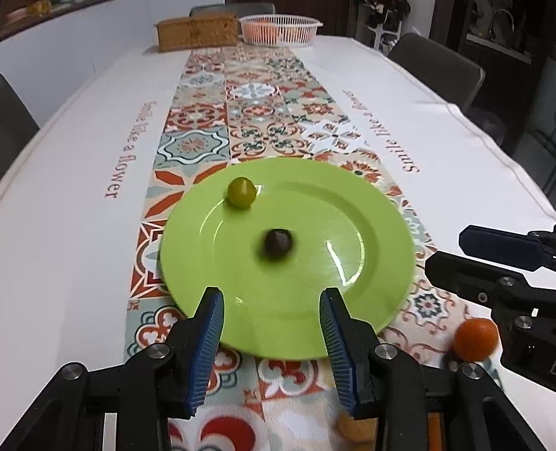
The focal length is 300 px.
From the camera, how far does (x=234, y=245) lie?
0.264 meters

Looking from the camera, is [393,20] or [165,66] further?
[393,20]

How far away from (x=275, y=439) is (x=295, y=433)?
14mm

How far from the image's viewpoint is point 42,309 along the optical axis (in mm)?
207

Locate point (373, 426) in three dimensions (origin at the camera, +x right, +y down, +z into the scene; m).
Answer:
(0.058, 0.122, 0.145)

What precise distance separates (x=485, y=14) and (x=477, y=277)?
2.993 m

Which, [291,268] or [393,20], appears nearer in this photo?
[291,268]

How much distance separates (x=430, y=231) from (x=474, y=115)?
7.011ft

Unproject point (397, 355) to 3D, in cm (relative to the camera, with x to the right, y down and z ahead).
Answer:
(3.4, 3.7, 7.5)

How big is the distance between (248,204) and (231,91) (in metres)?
0.335

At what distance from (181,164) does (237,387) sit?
27.0 centimetres

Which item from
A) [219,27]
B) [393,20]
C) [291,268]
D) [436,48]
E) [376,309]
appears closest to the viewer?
[376,309]

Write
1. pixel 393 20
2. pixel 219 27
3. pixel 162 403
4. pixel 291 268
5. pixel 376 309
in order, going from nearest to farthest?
pixel 162 403 → pixel 376 309 → pixel 291 268 → pixel 219 27 → pixel 393 20

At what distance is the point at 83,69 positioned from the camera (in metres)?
1.319

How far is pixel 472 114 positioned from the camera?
5.852 feet

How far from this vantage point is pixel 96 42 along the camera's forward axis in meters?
1.367

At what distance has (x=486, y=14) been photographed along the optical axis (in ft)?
5.441

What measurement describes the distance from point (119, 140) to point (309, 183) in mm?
303

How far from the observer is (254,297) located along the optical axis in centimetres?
22.9

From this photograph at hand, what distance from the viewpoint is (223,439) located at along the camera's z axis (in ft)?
0.517

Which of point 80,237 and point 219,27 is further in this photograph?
point 219,27

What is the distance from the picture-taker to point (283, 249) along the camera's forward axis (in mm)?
250

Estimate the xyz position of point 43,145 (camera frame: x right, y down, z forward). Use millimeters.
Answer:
(-422, -143, 405)
